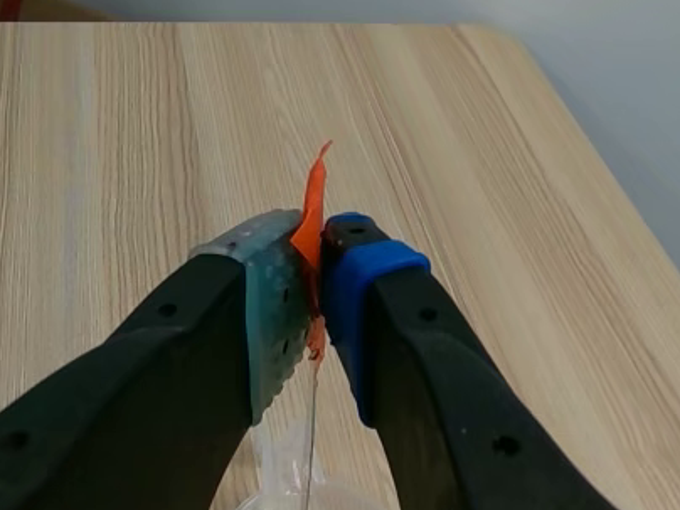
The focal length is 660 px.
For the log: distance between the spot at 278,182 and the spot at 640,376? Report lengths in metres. 0.334 metres
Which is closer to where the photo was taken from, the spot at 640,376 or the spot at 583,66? The spot at 640,376
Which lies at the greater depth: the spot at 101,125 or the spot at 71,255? The spot at 101,125
